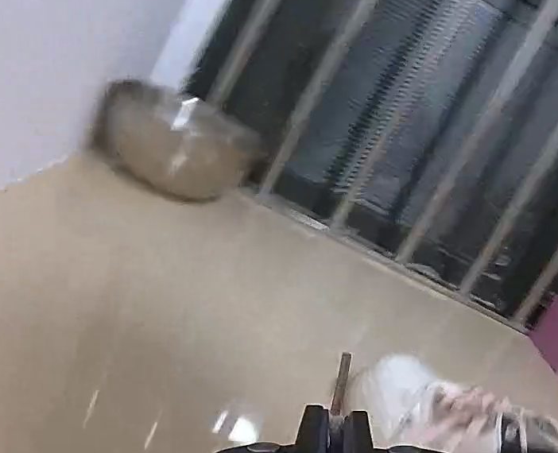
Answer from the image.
From the viewpoint of this photo, the spot at pixel column 89, row 148 is 78.7 cm away.
Of the spot at pixel column 188, row 141 and the spot at pixel column 137, row 419, the one sitting further away is the spot at pixel column 188, row 141.
The spot at pixel column 508, row 317 sits 100.8 cm from the camera.
